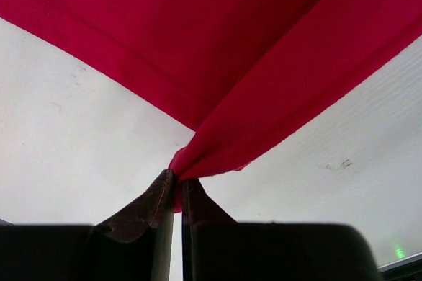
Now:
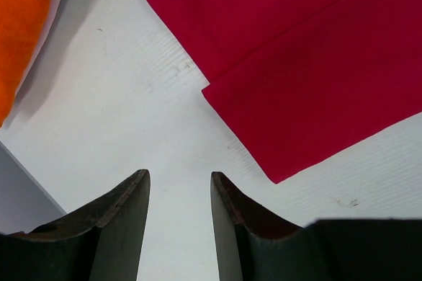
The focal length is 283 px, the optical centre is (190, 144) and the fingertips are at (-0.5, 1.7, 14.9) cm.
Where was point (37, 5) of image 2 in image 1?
out of view
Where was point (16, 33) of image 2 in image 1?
out of view
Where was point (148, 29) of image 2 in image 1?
[11, 38]
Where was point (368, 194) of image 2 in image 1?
[361, 151]
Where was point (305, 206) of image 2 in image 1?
[290, 179]
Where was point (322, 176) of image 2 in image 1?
[299, 145]
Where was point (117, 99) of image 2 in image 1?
[30, 128]
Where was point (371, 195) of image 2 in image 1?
[365, 150]
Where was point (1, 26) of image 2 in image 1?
out of view
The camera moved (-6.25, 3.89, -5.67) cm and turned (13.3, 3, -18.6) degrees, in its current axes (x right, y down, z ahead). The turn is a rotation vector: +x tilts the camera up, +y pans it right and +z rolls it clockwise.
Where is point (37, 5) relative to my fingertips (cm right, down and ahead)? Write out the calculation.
In image 1: out of view, so can't triangulate
Depth by eye ~ 19.0 cm
Right of the camera ~ -10.4 cm
Down from the camera ~ -9.5 cm
Offset = (right, down, depth) - fingertips = (-10.4, -9.5, 19.0) - (-0.5, 1.7, 14.9) = (-9.9, -11.2, 4.1) cm
Between the fingers? no
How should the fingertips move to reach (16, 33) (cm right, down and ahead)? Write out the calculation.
In image 1: out of view, so can't triangulate
Depth by eye ~ 19.8 cm
Right of the camera ~ -12.4 cm
Down from the camera ~ -7.9 cm
Offset = (right, down, depth) - fingertips = (-12.4, -7.9, 19.8) - (-0.5, 1.7, 14.9) = (-11.9, -9.6, 4.9) cm
Between the fingers? no
